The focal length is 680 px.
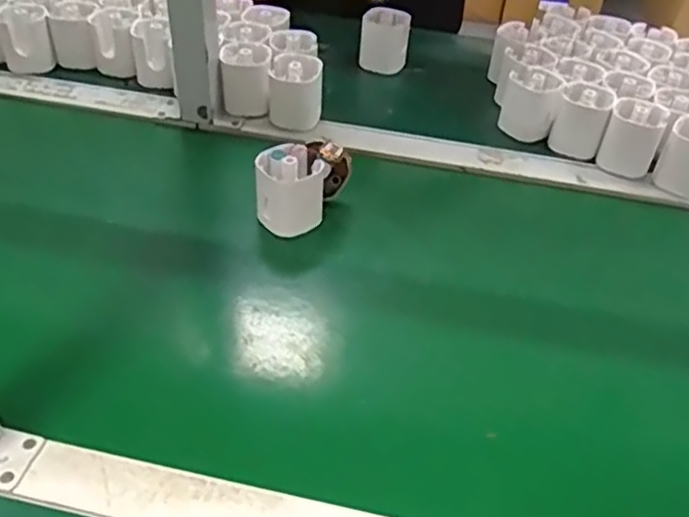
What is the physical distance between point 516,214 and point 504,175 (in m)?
0.190

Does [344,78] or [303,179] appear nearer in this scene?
[303,179]

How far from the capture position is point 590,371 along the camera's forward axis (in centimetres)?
64.0

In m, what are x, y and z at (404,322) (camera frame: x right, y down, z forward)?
(0.053, 0.057, 0.610)

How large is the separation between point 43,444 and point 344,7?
647 millimetres

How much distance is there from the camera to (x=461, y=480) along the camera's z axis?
637 millimetres

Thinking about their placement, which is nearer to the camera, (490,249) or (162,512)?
(162,512)

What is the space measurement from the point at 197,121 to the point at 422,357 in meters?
0.364

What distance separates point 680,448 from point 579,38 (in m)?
0.502

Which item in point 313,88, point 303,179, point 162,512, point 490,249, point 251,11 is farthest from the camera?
point 490,249

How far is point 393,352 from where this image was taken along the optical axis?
2.013 ft

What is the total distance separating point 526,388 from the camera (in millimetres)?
641

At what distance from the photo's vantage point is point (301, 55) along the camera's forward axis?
74.6cm

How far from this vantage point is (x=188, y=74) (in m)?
0.722

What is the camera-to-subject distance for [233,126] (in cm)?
75.6

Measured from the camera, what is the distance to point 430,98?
3.170ft

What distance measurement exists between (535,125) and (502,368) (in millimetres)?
287

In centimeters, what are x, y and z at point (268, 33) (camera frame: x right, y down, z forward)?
(-8.8, -26.2, 79.5)

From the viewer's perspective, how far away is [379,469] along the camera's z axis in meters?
0.621

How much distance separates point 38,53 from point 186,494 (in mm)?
611

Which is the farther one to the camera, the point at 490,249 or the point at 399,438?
the point at 490,249

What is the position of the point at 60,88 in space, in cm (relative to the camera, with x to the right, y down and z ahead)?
(-33.5, -20.0, 80.5)

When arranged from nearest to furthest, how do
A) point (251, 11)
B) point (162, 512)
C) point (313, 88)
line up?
point (162, 512), point (313, 88), point (251, 11)
